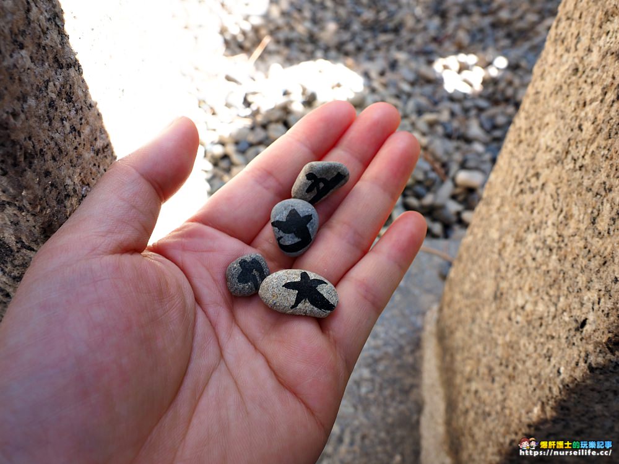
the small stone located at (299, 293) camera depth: 23.2 cm
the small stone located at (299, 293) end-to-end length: 3.0 cm
